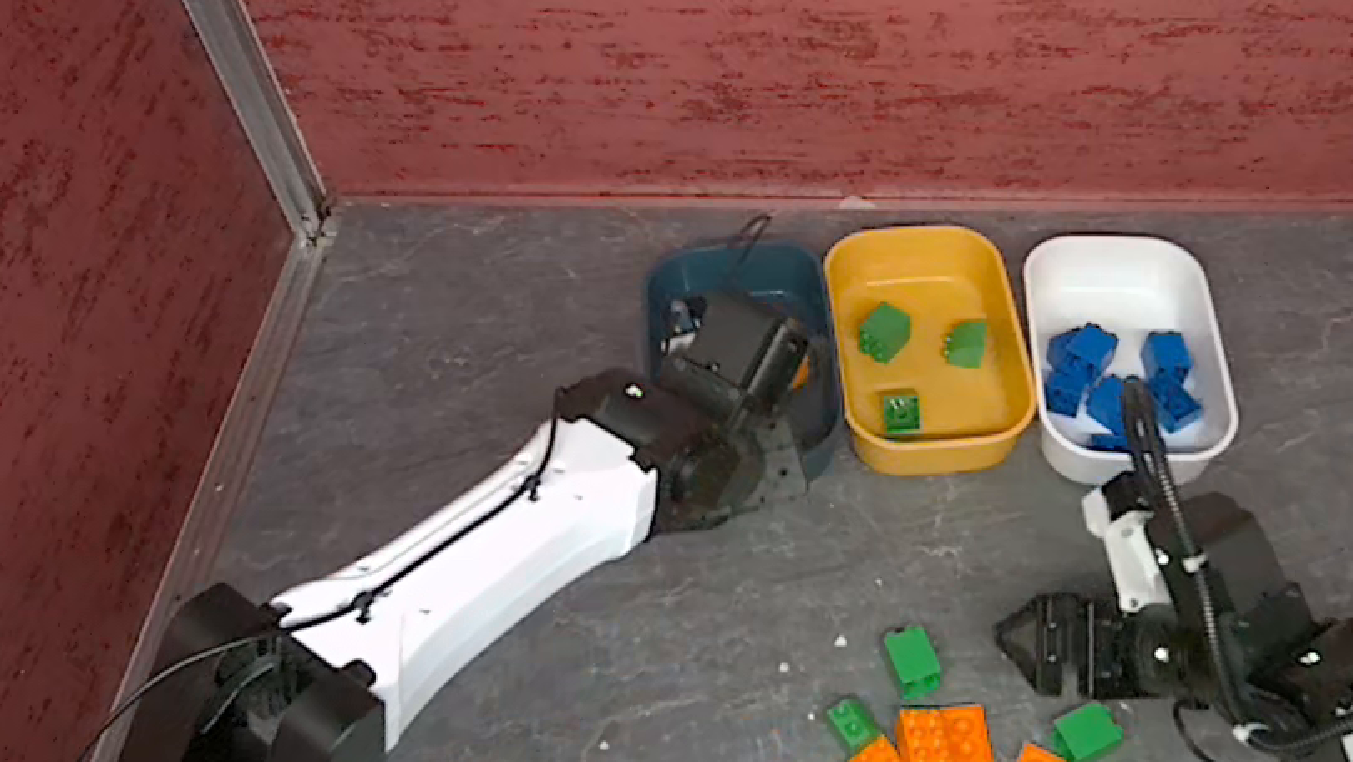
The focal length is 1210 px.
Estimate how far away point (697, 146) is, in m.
1.22
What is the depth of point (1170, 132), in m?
1.20
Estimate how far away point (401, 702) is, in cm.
47.7
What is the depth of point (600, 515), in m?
0.58
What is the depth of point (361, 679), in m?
0.45
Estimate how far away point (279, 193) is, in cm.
123.9
